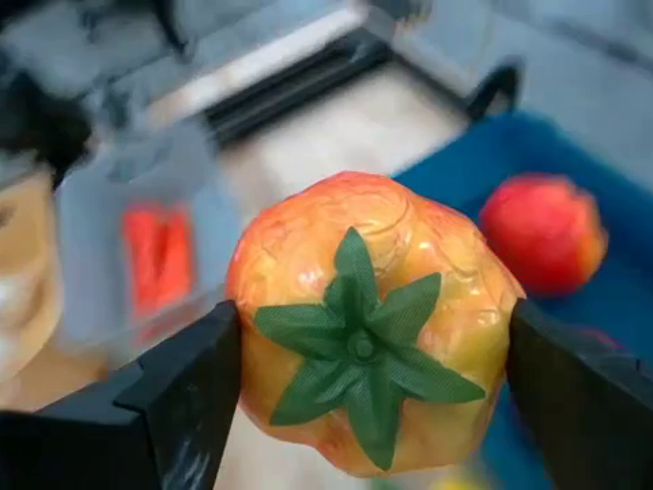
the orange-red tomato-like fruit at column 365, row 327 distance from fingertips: 1.5 centimeters
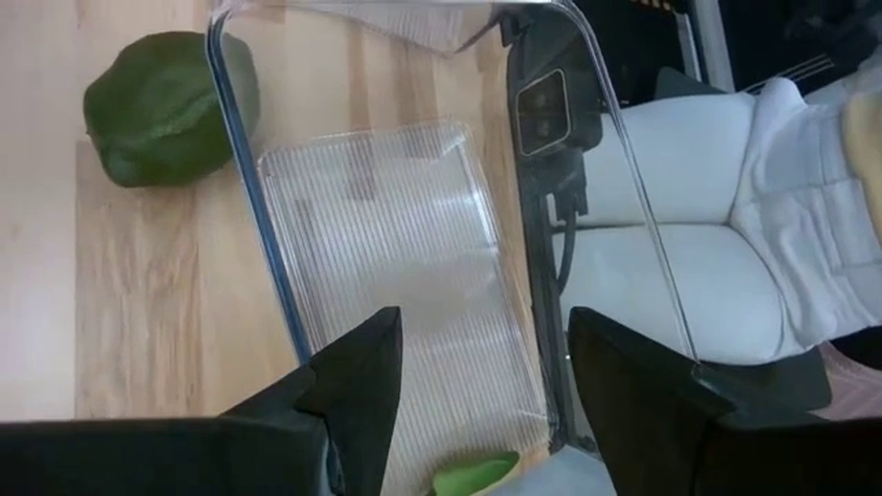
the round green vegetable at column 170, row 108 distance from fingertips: 15.5 centimeters
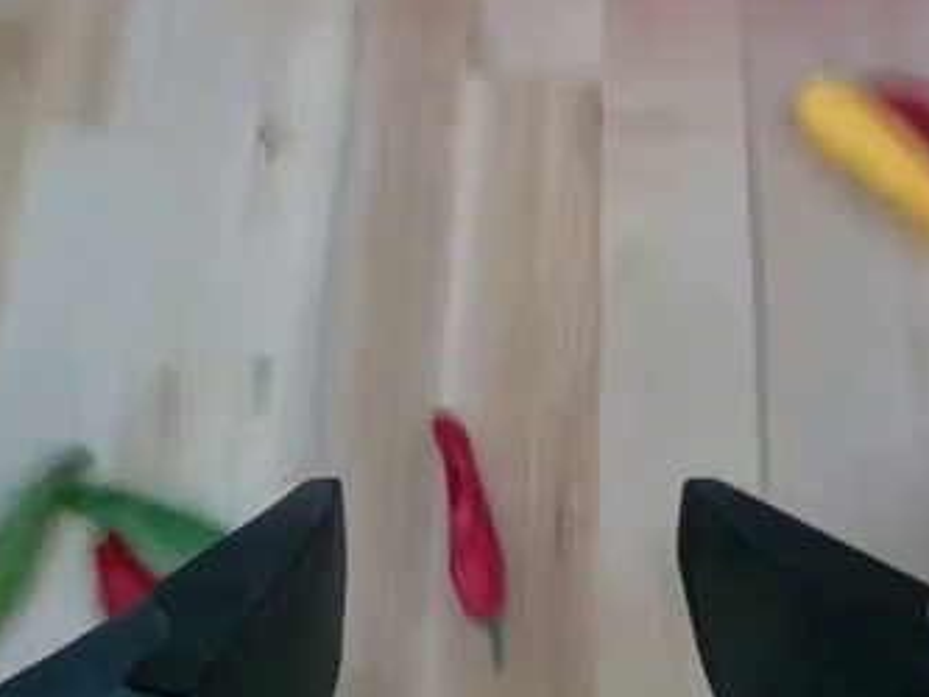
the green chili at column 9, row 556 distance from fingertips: 17.5 centimeters
